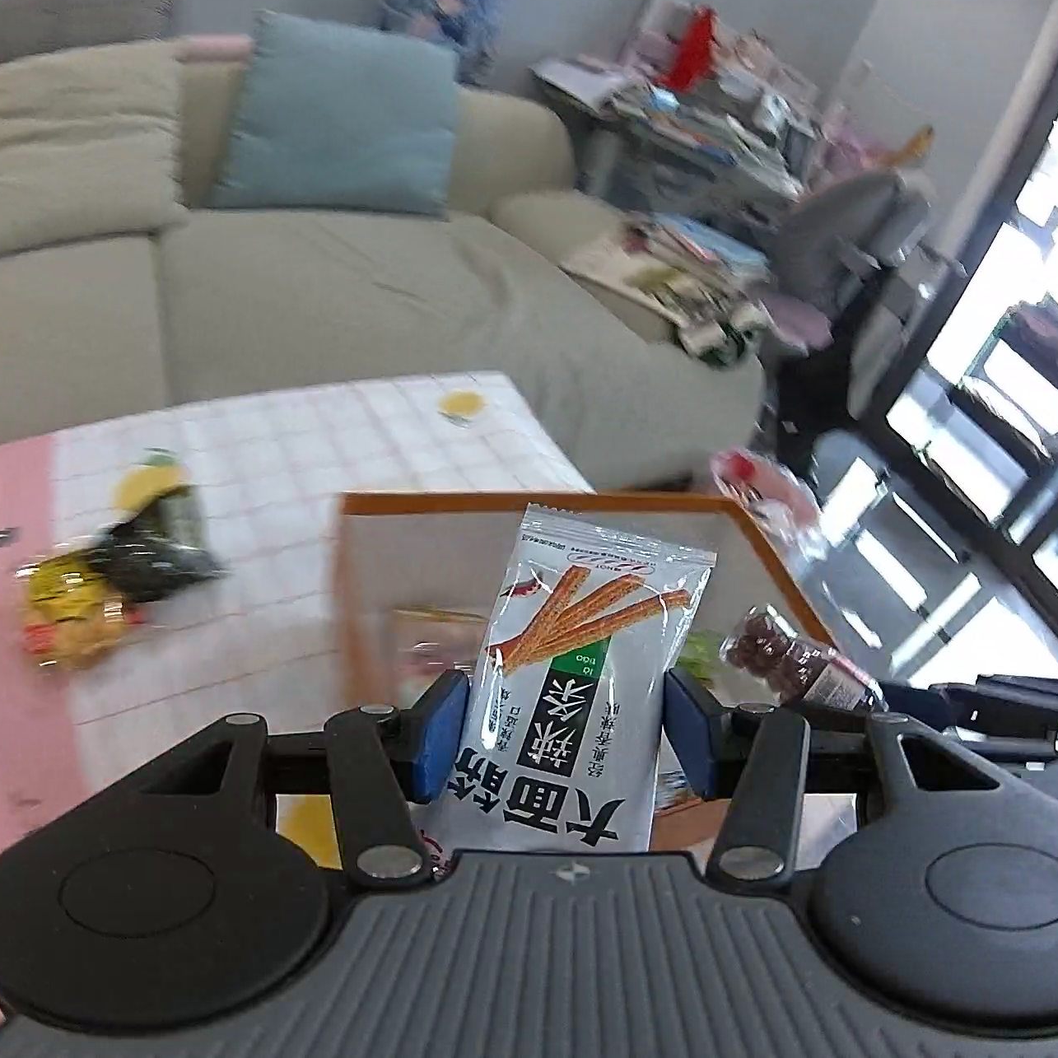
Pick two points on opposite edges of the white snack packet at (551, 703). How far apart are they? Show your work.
Physical span ≈ 4.5 cm
Edges: (474, 682), (659, 732)
Span in the image = sqrt((659 - 474)^2 + (732 - 682)^2) = 192 px
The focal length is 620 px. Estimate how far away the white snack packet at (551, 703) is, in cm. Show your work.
Depth = focal length * physical span / span in the image = 620 * 4.5 / 192 = 14.5 cm
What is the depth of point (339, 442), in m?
0.524
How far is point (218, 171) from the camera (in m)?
0.804
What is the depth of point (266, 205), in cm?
85.1
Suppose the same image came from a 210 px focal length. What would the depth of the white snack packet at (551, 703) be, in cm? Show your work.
Depth = focal length * physical span / span in the image = 210 * 4.5 / 192 = 4.9 cm
